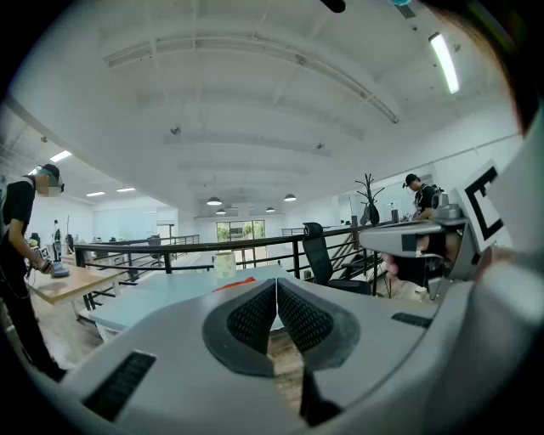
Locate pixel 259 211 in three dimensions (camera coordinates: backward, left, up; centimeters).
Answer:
(-670.1, 69.7, 22.5)

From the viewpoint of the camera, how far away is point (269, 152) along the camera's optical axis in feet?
13.012

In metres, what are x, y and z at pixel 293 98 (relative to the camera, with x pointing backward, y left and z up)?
(-2.173, -0.444, 2.500)

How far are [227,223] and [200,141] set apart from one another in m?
4.087

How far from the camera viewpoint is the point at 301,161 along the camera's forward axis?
14.837 feet

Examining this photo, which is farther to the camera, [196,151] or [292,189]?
[292,189]

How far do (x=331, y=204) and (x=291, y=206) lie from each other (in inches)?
82.37

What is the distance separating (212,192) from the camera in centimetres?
575.6

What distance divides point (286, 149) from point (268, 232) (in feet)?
13.087

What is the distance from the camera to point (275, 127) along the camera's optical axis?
9.883ft

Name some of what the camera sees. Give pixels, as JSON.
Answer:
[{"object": "bag", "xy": [235, 285]}]

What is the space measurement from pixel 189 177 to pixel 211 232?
2.835 m

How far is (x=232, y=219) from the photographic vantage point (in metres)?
6.292

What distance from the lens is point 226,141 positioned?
3.253 meters

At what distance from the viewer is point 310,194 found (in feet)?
18.312

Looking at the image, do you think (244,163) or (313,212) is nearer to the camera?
(244,163)

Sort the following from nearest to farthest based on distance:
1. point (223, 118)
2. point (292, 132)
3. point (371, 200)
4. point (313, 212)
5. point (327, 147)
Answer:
point (371, 200) → point (223, 118) → point (292, 132) → point (327, 147) → point (313, 212)

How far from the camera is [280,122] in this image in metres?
2.859
